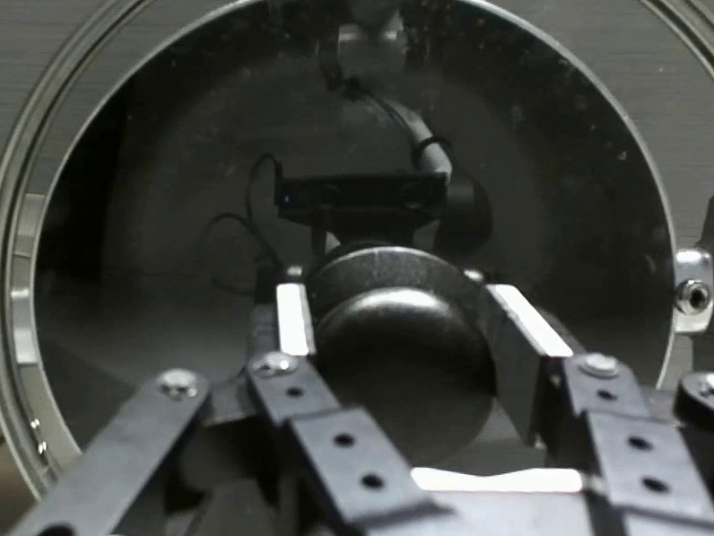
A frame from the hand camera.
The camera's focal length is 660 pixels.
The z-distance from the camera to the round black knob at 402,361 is six inches.
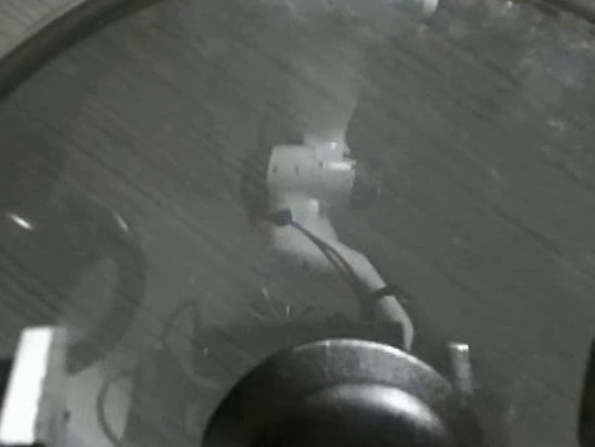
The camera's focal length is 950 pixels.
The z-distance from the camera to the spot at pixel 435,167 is nine inches.
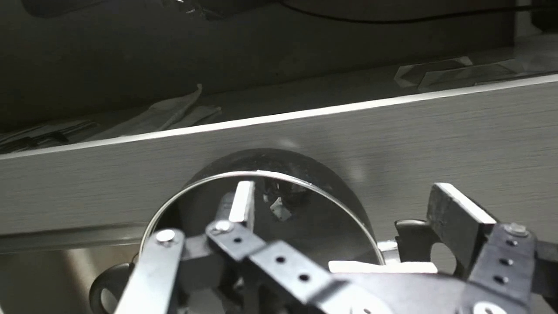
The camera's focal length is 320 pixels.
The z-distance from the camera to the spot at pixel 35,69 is forty-seven inches.
